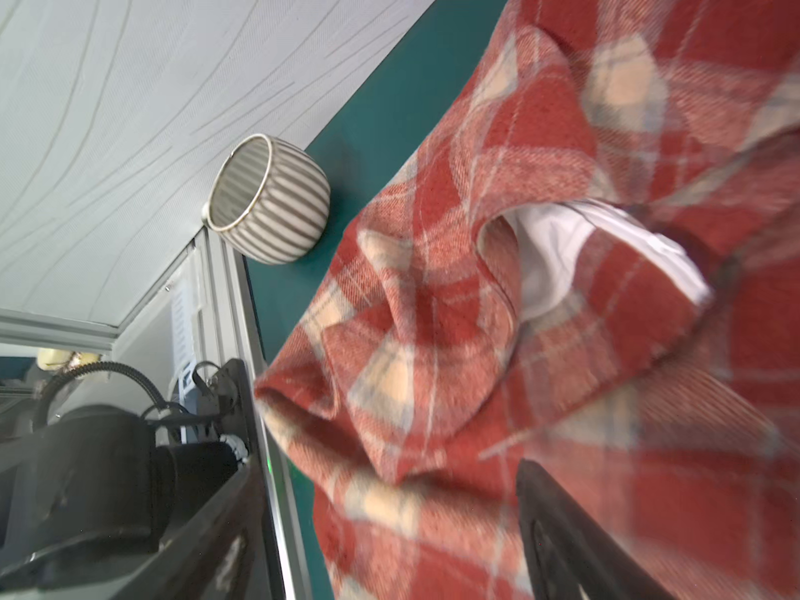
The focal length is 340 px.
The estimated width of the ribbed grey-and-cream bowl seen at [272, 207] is 0.115 m.
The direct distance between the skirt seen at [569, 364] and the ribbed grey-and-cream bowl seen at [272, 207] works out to 0.231 m.
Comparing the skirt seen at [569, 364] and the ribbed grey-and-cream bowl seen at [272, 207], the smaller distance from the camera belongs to the skirt.
